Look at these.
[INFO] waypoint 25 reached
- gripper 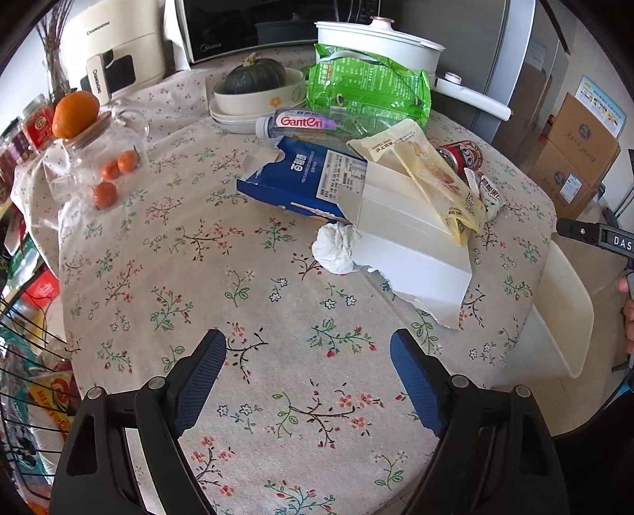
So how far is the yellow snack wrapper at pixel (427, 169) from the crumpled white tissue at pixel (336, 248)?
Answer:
approximately 13.3cm
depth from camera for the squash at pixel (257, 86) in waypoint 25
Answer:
approximately 28.2cm
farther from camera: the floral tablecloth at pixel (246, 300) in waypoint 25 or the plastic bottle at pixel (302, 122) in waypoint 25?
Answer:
the plastic bottle
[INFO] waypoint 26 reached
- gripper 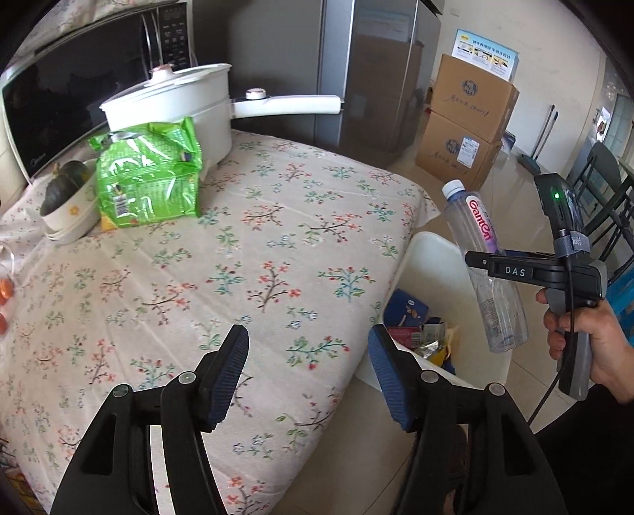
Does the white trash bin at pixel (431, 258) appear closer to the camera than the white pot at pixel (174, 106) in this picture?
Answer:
no
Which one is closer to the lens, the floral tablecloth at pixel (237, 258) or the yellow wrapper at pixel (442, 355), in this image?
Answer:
the floral tablecloth
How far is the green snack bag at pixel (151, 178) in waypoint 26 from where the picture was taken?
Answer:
approximately 26.4cm
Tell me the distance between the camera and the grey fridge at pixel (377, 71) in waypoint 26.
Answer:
approximately 47.7cm
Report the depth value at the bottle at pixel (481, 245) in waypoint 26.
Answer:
approximately 23.1cm
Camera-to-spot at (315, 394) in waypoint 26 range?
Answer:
approximately 18.3cm
